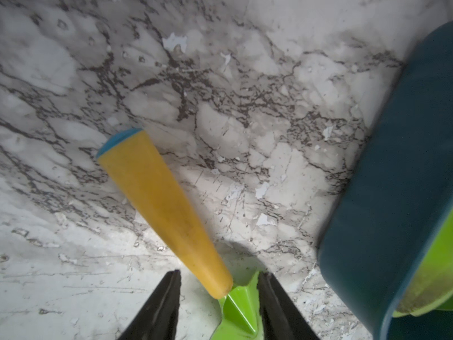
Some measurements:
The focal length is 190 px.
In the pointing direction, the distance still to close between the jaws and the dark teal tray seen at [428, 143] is 0.05m.
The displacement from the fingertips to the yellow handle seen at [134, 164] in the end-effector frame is 0.04m left, 0.05m up and 0.02m forward.
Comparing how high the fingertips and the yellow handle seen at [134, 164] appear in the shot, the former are lower.
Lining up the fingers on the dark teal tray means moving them 0.13m right and 0.05m up.
